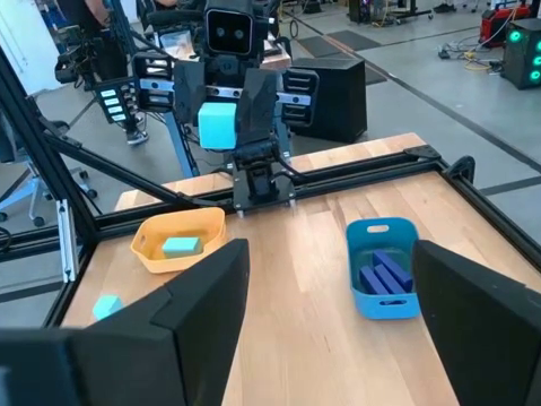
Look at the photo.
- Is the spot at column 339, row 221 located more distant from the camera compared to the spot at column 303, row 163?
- no
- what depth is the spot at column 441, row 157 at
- about 0.750m
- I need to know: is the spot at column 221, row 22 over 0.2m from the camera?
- yes
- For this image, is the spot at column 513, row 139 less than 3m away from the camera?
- yes
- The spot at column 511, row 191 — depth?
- about 1.960m
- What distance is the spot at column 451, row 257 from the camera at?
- about 0.092m
